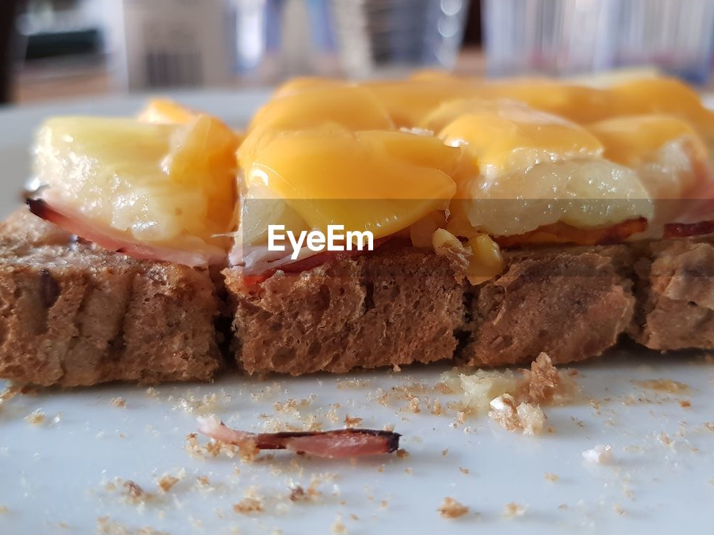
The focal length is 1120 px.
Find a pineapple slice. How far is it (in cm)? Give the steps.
Pixel: (534, 171)
Opposite edges: (424, 122), (652, 214)
Size in pixels = √((652 − 424)² + (214 − 122)²) = 246 px
Real size ≈ 2.9 cm
Distance = focal length × real size / size in pixels = 1120 × 2.9 / 246 = 13.2 cm
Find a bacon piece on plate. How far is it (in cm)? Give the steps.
Pixel: (306, 440)
Opposite edges: (198, 429), (399, 445)
Size in pixels = √((399 − 198)² + (445 − 429)²) = 202 px
Real size ≈ 2.1 cm
Distance = focal length × real size / size in pixels = 1120 × 2.1 / 202 = 11.6 cm
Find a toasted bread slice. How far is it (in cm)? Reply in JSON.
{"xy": [352, 308], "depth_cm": 13.3}
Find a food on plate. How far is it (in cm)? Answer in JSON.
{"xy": [384, 237], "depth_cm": 13.2}
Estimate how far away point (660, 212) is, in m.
0.139
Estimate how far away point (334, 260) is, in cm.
13.2
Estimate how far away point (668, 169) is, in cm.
14.0
